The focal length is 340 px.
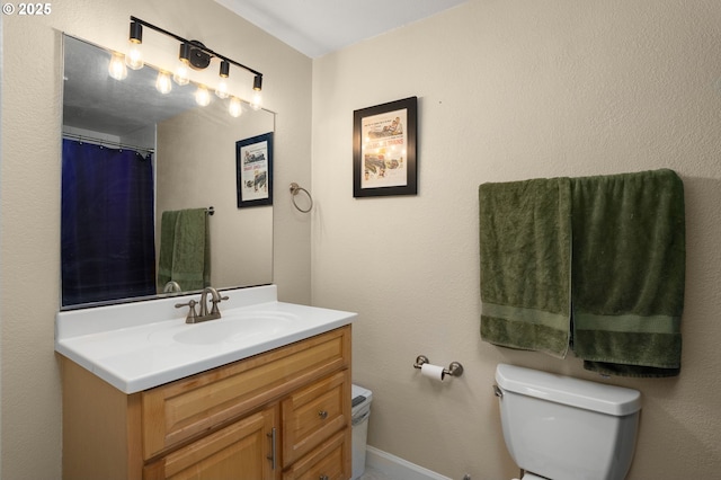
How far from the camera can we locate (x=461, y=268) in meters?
1.60

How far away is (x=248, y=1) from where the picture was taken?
5.20ft

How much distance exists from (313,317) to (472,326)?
0.74 meters

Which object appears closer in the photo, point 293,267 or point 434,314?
point 434,314

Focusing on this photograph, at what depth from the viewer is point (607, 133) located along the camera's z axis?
1.31m

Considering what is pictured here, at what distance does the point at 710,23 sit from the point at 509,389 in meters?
1.47

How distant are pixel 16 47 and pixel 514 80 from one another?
1804 mm

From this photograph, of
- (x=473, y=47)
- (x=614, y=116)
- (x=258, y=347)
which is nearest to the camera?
(x=258, y=347)

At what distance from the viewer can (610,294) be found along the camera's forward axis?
4.07ft

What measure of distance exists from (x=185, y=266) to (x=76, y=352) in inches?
20.8

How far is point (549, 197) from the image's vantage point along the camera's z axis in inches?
52.8

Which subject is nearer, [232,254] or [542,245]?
[542,245]

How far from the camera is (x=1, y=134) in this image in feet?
3.38

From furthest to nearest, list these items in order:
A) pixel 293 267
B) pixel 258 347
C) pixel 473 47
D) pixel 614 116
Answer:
1. pixel 293 267
2. pixel 473 47
3. pixel 614 116
4. pixel 258 347

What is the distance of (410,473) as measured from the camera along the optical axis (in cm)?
172

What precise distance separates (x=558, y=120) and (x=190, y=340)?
5.62 feet

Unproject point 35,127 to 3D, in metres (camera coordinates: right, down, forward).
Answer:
(-1.05, -0.36, 1.09)

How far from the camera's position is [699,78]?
1.17m

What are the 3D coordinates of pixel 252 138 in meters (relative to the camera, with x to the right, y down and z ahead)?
(-0.56, -0.53, 1.77)

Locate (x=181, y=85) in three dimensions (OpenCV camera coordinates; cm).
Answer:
(-78, -68, 147)

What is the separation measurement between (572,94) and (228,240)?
1.65 m

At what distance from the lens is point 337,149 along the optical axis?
2.01 meters
